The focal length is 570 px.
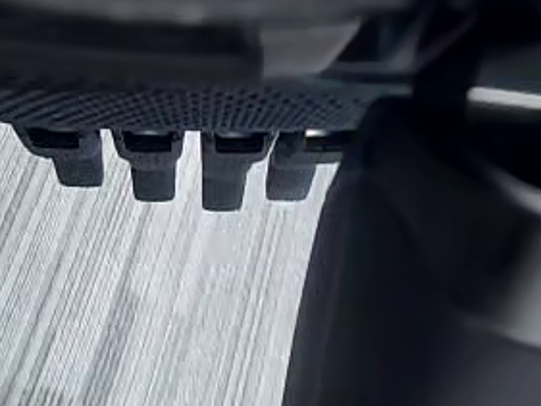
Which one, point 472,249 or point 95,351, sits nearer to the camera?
point 472,249

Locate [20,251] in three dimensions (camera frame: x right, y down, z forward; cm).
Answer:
(-26.8, 5.1, 58.5)

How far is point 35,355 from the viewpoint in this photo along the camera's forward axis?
566mm

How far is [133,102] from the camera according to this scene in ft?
0.204

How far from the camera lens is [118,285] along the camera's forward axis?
646 mm

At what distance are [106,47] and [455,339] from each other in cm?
3.4

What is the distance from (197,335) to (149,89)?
667 mm

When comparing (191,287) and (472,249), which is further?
(191,287)

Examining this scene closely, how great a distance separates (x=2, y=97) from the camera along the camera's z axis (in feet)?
0.203

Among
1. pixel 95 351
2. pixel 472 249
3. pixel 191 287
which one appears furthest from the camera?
pixel 191 287

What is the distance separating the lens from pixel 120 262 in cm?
65.5

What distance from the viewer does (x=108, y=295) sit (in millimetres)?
634

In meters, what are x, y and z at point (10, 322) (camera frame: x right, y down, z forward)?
(-0.270, 0.123, 0.559)

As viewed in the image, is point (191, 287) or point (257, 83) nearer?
point (257, 83)

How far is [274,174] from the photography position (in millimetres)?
140

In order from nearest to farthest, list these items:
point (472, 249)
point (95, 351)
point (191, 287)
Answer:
point (472, 249), point (95, 351), point (191, 287)

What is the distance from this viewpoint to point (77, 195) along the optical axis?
645 mm

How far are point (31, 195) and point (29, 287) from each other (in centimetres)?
10.3

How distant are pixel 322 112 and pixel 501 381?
3.4cm

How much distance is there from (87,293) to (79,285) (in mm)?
12

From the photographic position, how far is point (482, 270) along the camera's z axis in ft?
0.127

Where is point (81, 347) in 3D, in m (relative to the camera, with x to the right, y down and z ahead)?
(-0.207, 0.159, 0.599)

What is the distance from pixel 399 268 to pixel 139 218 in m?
0.667
